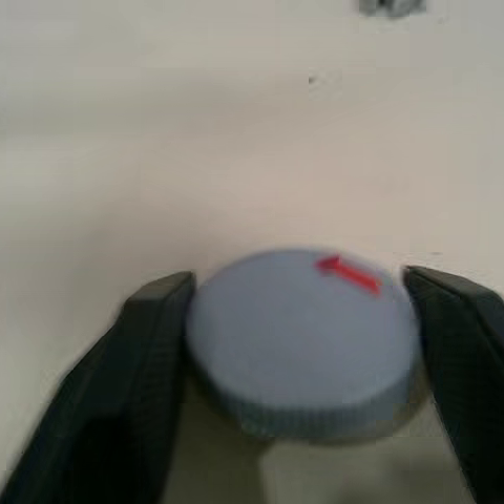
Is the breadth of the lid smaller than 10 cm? yes
